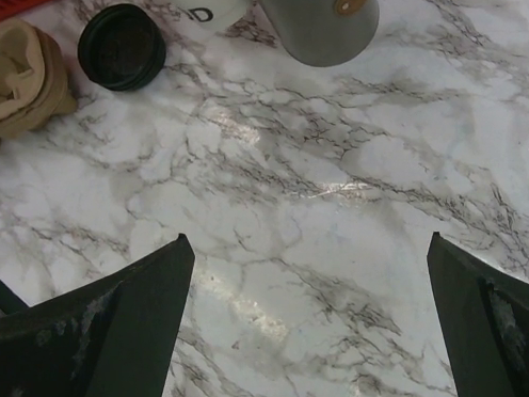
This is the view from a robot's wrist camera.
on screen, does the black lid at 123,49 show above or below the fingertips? above
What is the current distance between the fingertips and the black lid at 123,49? 415 mm
